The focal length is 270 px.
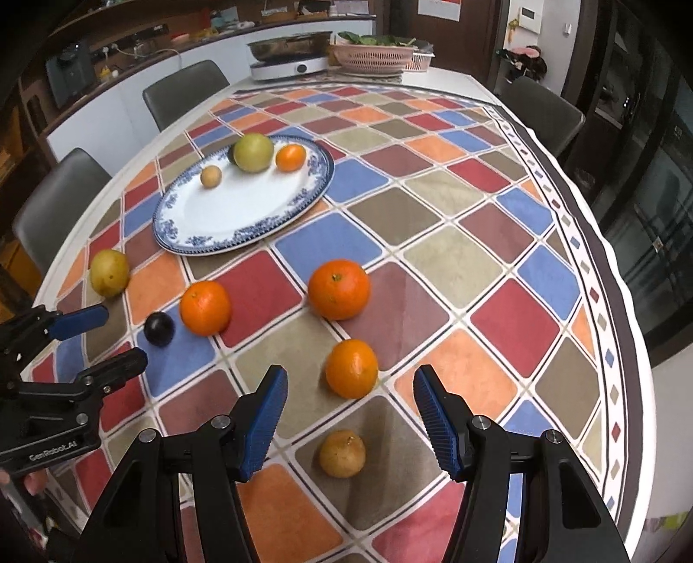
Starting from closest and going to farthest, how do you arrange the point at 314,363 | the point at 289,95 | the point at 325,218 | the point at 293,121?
the point at 314,363
the point at 325,218
the point at 293,121
the point at 289,95

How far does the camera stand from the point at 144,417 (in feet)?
0.469

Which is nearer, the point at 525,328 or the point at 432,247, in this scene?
the point at 525,328

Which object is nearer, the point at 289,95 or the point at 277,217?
the point at 277,217

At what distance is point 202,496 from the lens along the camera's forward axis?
4.4cm

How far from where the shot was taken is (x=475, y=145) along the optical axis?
0.328 m

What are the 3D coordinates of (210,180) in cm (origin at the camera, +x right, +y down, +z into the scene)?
(-16.4, -13.9, 26.0)

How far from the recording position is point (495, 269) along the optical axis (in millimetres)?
207

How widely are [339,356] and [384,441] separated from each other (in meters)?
0.060

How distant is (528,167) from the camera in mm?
309

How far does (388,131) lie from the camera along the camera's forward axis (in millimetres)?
338

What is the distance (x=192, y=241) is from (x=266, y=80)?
0.738 m

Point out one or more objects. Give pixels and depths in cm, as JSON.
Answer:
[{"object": "little tan-brown round fruit", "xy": [341, 453], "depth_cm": 12.0}]

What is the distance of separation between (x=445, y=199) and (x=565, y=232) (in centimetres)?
16.4

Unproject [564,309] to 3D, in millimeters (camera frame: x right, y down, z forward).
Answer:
(195, 10, 186)

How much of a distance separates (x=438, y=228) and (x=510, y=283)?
82 mm

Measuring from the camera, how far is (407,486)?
0.128 metres

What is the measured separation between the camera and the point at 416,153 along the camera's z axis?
0.303 m
